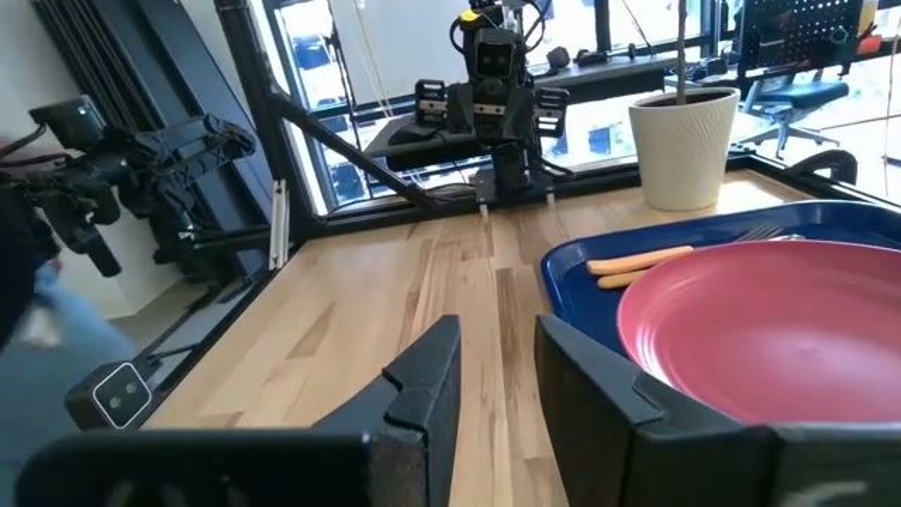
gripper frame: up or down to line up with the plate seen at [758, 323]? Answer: down
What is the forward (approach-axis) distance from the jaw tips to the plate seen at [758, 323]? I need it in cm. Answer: 21.5 centimetres
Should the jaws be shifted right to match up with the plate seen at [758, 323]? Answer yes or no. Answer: yes
